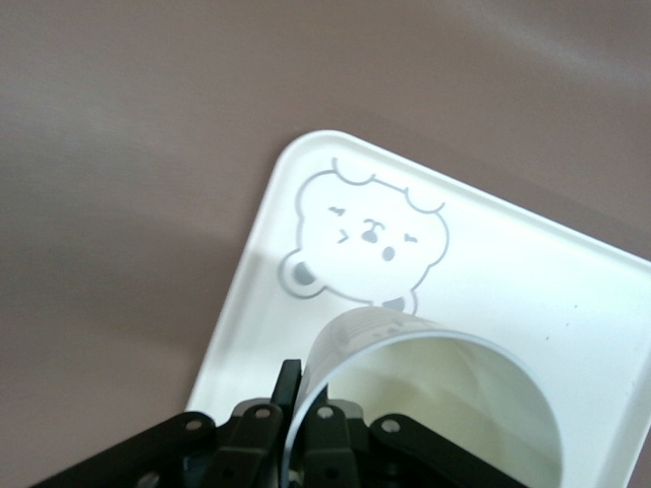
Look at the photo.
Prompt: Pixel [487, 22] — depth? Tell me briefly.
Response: Measured from the camera, pixel [487, 22] is 254 millimeters away.

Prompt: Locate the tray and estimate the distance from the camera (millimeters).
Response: [529, 264], 266 millimeters

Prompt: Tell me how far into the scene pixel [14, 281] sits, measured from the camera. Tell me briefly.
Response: Pixel [14, 281] sits 228 millimeters from the camera.

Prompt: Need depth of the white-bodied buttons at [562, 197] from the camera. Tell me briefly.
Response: I don't see the white-bodied buttons anywhere in the frame.

